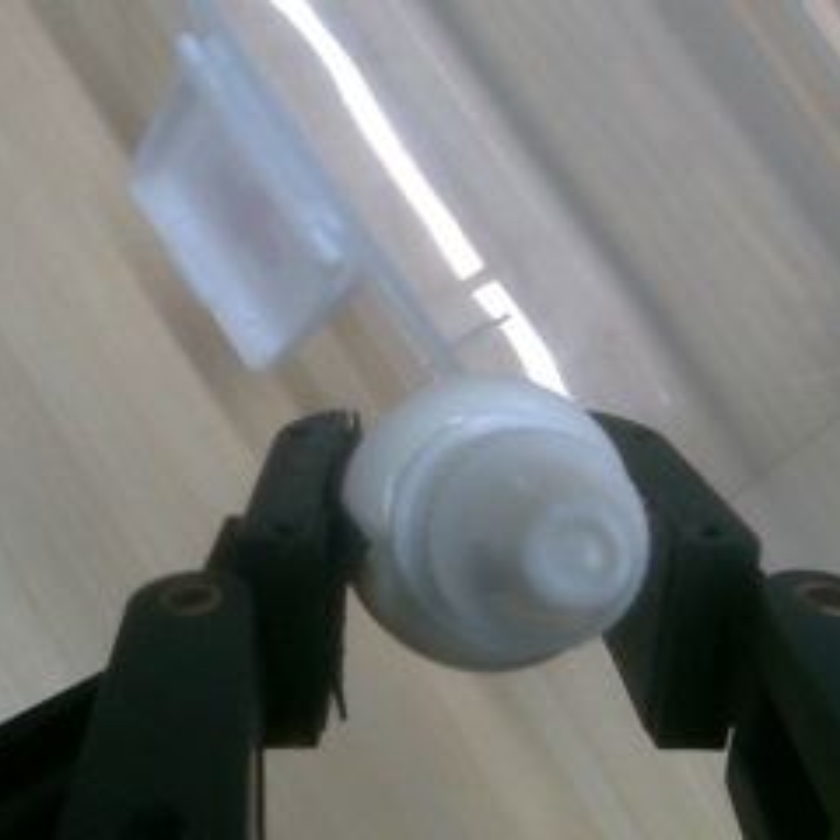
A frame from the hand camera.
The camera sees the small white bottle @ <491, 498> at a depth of 7.0 centimetres.
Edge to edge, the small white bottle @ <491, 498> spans 2.7 centimetres.
